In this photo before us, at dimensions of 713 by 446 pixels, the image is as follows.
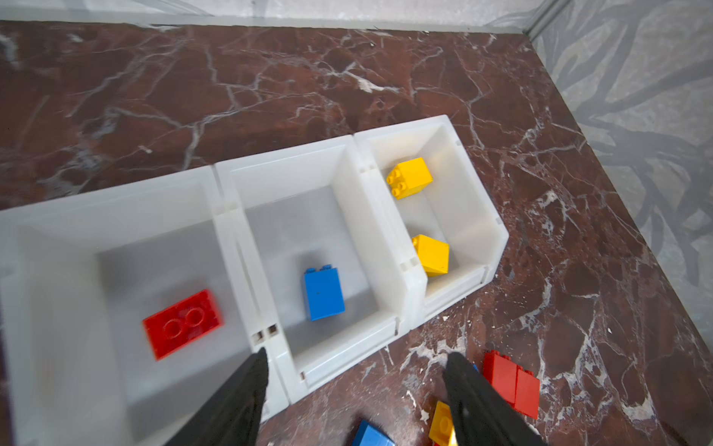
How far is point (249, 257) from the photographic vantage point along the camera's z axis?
0.181m

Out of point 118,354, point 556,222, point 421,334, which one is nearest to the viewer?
point 118,354

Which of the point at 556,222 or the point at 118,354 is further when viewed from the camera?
the point at 556,222

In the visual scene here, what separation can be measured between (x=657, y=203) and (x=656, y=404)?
34.7 cm

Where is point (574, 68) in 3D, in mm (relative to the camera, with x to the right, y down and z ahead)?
(476, -317, 557)

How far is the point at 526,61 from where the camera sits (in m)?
0.524

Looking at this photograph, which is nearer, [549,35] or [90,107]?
[90,107]

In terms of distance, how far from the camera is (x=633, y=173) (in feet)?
1.687

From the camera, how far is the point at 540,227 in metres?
0.392

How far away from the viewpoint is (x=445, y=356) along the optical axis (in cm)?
28.6

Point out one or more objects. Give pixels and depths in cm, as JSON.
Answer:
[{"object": "blue lego", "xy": [323, 294], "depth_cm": 23.1}, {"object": "red lego", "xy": [182, 323], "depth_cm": 20.4}]

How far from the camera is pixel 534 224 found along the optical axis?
0.390 m

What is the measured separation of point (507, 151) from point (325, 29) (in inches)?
13.39

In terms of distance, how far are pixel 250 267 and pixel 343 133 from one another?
0.708ft

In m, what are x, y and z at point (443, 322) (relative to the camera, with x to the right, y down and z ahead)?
(0.101, 0.108, 0.297)

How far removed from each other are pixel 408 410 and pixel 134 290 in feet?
0.897

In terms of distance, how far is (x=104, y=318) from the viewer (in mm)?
200

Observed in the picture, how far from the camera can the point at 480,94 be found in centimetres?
44.5
